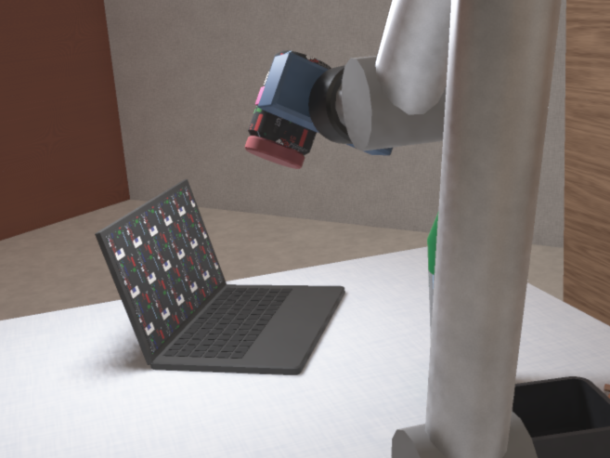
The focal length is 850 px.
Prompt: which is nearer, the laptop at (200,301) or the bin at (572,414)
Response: Comparing the laptop at (200,301) and the bin at (572,414), the smaller distance from the camera belongs to the bin.

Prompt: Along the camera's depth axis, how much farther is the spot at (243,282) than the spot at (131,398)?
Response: The depth gap between the spot at (131,398) and the farther spot at (243,282) is 15.3 inches.

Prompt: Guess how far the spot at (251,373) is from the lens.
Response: From where the picture was taken, the spot at (251,373) is about 42.9 inches away.

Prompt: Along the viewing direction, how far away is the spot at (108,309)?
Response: The camera is separated from the spot at (108,309) by 53.5 inches.

